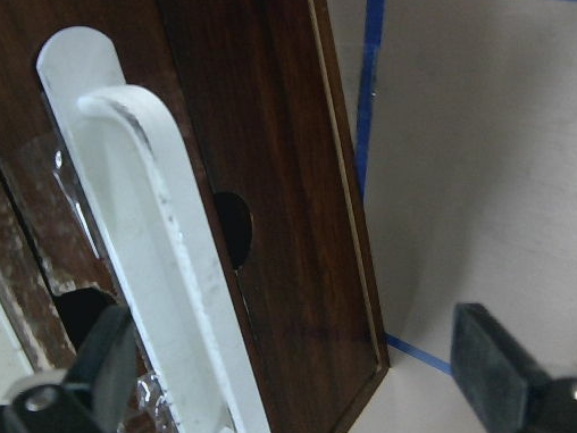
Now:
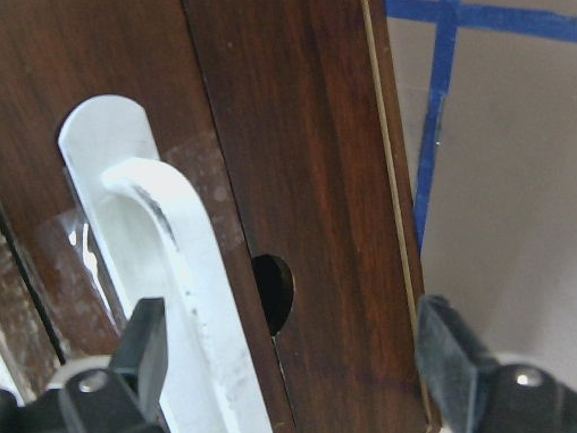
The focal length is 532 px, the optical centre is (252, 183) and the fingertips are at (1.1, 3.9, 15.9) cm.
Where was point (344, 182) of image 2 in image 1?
[293, 129]
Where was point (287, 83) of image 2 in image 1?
[239, 33]
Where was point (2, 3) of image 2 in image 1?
out of view
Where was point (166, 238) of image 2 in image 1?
[143, 148]
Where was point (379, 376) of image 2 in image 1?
[332, 314]
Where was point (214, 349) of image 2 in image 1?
[189, 254]
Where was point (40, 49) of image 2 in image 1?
out of view
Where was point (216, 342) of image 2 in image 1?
[191, 248]
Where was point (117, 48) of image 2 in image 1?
out of view
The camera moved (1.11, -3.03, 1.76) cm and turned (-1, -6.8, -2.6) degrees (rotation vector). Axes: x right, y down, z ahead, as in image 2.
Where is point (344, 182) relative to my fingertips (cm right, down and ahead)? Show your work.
In image 1: (293, 129)
Lens distortion: small
Without the rotation = (293, 129) rotated by (1, 6.8, 2.6) degrees = (360, 122)
Shift in y = 122 − 182 = -60 px
Pixels from centre = 122 − 183 = -61 px
Depth = (focal length × move down − pixels from centre × move ahead) / shift = (532 × (-3.03) − (-61) × 1.76) / (-60) = (-1611.96 − (-107.36)) / (-60) = -1504.6 / (-60) = 25.1 cm
Right of the camera = (x − centre x) × depth / focal length = (344 − 252) × 25.1 / 532 = 4.3 cm
Down from the camera = (y − centre y) × depth / focal length = (182 − 183) × 25.1 / 532 = 0.0 cm
From the fingertips = (right, down, depth) − fingertips = (4.3, 0.0, 25.1) − (1.1, 3.9, 15.9) = (3.2, -3.9, 9.2) cm
Between the fingers? no
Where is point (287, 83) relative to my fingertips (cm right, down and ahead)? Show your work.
In image 1: (239, 33)
Lens distortion: small
Without the rotation = (239, 33) rotated by (1, 6.8, 2.6) degrees = (309, 23)
Shift in y = 23 − 83 = -60 px
Pixels from centre = 23 − 183 = -160 px
Depth = (focal length × move down − pixels from centre × move ahead) / shift = (532 × (-3.03) − (-160) × 1.76) / (-60) = (-1611.96 − (-281.6)) / (-60) = -1330.36 / (-60) = 22.2 cm
Right of the camera = (x − centre x) × depth / focal length = (287 − 252) × 22.2 / 532 = 1.5 cm
Down from the camera = (y − centre y) × depth / focal length = (83 − 183) × 22.2 / 532 = -4.2 cm
From the fingertips = (right, down, depth) − fingertips = (1.5, -4.2, 22.2) − (1.1, 3.9, 15.9) = (0.4, -8.1, 6.3) cm
Between the fingers? no
